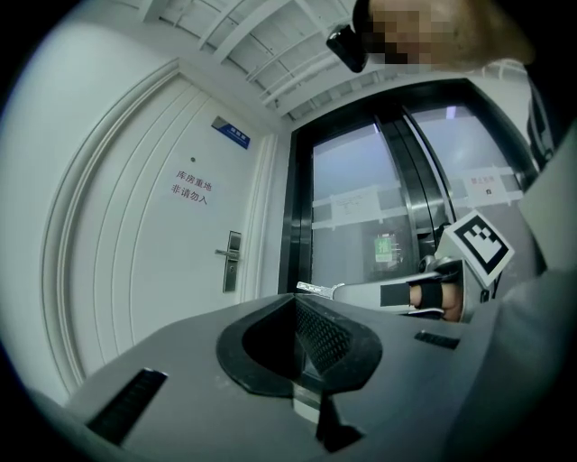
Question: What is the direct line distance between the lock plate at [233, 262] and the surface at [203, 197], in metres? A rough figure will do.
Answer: Just about 0.37 metres.

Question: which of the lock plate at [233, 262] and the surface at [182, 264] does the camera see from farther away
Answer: The lock plate at [233, 262], I'd say.

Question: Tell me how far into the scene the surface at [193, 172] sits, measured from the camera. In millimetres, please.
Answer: It's about 571 millimetres away.

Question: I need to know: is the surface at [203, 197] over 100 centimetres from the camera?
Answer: nope

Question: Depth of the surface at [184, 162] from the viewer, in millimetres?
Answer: It's about 533 millimetres away.

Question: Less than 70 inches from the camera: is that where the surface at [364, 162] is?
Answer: yep

